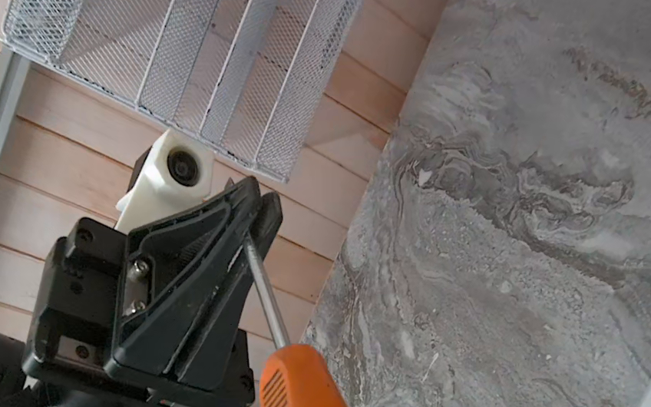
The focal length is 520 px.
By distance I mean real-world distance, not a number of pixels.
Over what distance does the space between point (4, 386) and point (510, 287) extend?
1.244ft

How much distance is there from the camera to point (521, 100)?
20.72 inches

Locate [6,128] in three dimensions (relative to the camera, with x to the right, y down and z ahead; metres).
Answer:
(-0.340, -0.074, 0.524)

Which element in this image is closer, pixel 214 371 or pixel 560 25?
pixel 214 371

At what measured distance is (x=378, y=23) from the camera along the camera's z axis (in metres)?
0.738

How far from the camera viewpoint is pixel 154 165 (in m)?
0.263

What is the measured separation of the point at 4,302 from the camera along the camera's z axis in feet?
1.866

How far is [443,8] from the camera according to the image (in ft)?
2.432

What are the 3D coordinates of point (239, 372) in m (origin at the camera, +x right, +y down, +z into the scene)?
(-0.040, 0.073, 0.224)

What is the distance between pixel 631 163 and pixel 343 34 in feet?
0.981

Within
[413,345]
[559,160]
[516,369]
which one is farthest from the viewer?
[413,345]

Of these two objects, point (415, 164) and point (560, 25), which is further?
point (415, 164)

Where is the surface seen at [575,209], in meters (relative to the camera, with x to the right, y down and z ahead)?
(0.189, 0.008, 0.429)

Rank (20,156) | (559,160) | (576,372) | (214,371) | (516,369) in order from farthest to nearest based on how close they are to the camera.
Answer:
(20,156), (559,160), (516,369), (576,372), (214,371)

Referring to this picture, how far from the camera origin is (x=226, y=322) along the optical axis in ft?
0.634

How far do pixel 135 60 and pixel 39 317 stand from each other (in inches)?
17.47

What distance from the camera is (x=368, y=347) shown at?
55.8cm

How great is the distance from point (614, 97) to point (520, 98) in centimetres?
9.3

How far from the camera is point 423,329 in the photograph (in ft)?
1.655

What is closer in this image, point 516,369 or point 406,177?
point 516,369

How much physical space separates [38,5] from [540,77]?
1.531 ft

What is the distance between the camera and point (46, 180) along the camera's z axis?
57.6 cm

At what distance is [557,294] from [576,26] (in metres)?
0.232
